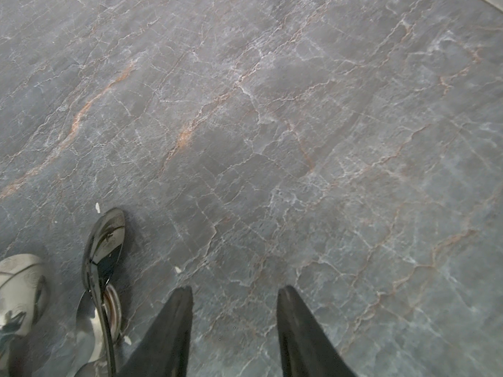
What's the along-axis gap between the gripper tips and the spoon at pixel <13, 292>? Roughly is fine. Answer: around 2 inches
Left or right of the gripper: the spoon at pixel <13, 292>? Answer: left
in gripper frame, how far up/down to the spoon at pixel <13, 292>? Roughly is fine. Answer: down by 3 inches
